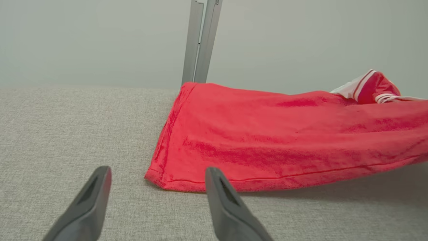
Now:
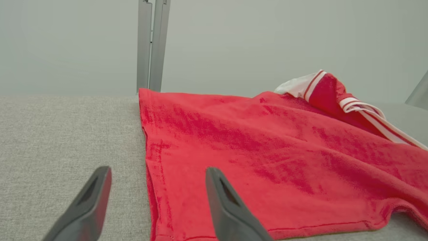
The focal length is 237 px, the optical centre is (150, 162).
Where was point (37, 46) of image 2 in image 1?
[92, 42]
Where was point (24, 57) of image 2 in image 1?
[79, 52]
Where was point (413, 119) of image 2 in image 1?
out of view
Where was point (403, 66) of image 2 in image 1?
out of view
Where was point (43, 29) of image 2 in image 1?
[99, 27]
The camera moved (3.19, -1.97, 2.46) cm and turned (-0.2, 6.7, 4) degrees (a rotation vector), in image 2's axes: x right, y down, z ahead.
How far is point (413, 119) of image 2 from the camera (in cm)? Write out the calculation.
Same point in image 1: out of view, so can't triangulate
Depth by eye ≈ 41.5 cm
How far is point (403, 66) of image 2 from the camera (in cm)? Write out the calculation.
Same point in image 1: out of view, so can't triangulate
Depth by eye ≈ 74.8 cm
